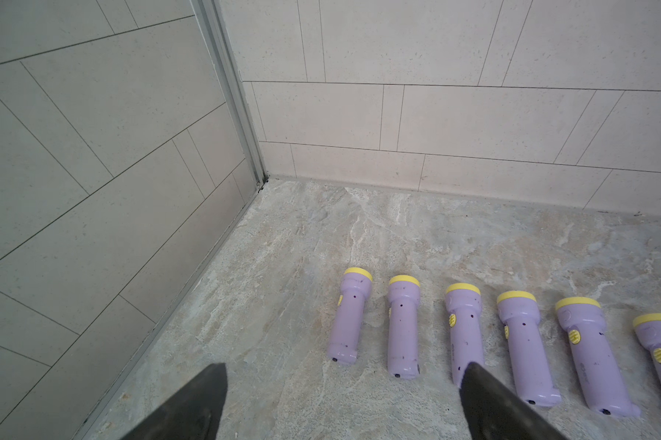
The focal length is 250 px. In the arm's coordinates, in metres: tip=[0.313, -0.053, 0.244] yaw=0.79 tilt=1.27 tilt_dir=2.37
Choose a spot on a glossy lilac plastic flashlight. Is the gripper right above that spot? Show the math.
Glossy lilac plastic flashlight: at (580, 315)
Spot straight below the gripper: below the image
Offset right in the image ≈ 0.296 m
Offset up in the image ≈ 0.122 m
Image right, in the arm's axes = (cos(yaw), sin(yaw)) = (cos(0.79), sin(0.79)) = (0.704, 0.710)
Image up, in the arm's axes = (-sin(yaw), cos(yaw)) = (-0.710, 0.704)
Move = offset right × image right + offset up × image up = 0.296 × (0.704, 0.710) + 0.122 × (-0.710, 0.704) = (0.122, 0.296) m
Goal = tip + move = (0.313, -0.053) + (0.122, 0.296) = (0.435, 0.243) m
Distance to move = √(0.122² + 0.296²) = 0.320 m
Lined up (within 0.02 m)? 0.320 ≥ 0.02, so no
